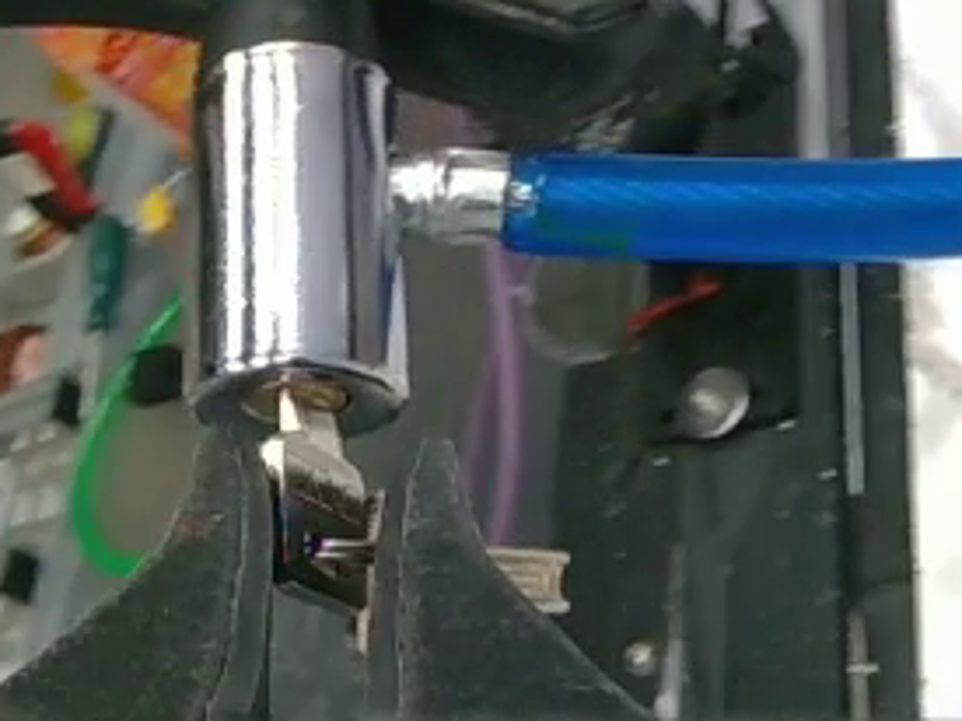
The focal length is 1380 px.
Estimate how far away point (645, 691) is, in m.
0.50
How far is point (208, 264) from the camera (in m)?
0.14
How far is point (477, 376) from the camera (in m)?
0.64
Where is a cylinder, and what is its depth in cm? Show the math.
Location: (299, 271)
Edge pixels: (196, 236), (395, 238)
Span in the image = √((395 - 196)² + (238 - 236)²) = 199 px
Physical span ≈ 2.1 cm
Depth = focal length · physical span / span in the image = 1380 · 2.1 / 199 = 14.6 cm
